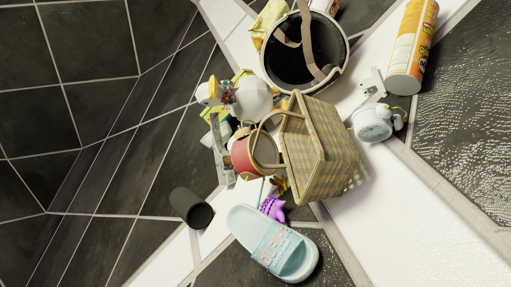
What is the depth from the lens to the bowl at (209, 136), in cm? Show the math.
Edge pixels: (200, 142), (228, 122)
True span across the view ≈ 11.7 cm
Span in the image = √((228 − 200)² + (142 − 122)²) = 34 px
Focal length ≈ 370 px
Depth = focal length × true span / span in the image = 370 × 11.7 / 34 = 127.3 cm
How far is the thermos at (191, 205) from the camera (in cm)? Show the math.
Edge pixels: (173, 189), (208, 225)
True span across the view ≈ 15.9 cm
Span in the image = √((208 − 173)² + (225 − 189)²) = 50 px
Depth = focal length × true span / span in the image = 370 × 15.9 / 50 = 117.7 cm
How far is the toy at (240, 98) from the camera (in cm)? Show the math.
Edge pixels: (204, 82), (283, 107)
True span across the view ≈ 24.3 cm
Span in the image = √((283 − 204)² + (107 − 82)²) = 83 px
Depth = focal length × true span / span in the image = 370 × 24.3 / 83 = 108.3 cm
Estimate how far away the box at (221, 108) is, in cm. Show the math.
Edge pixels: (254, 73), (208, 123)
True span across the view ≈ 23.4 cm
Span in the image = √((254 − 208)² + (123 − 73)²) = 68 px
Depth = focal length × true span / span in the image = 370 × 23.4 / 68 = 127.3 cm
